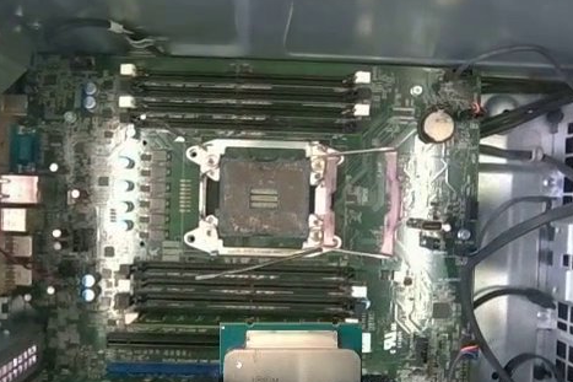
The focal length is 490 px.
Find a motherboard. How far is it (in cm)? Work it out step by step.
Pixel: (216, 192)
Edges: (3, 234), (473, 243)
Apparent size = sqrt((473 - 3)^2 + (243 - 234)^2) = 470 px
Actual size: about 30.5 cm
Depth = focal length * actual size / apparent size = 490 * 30.5 / 470 = 31.8 cm
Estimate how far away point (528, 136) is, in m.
0.345
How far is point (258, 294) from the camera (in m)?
0.323
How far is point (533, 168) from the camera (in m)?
0.342
